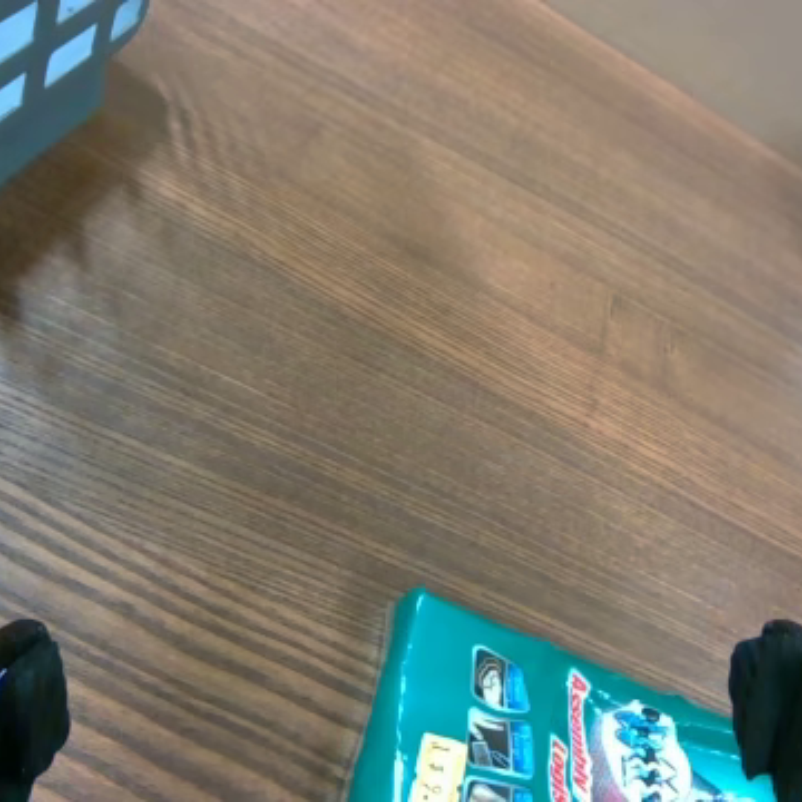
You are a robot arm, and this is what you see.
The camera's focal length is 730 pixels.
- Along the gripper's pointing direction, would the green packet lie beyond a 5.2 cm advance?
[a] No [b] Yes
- [b] Yes
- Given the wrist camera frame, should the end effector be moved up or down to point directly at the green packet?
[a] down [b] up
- [a] down
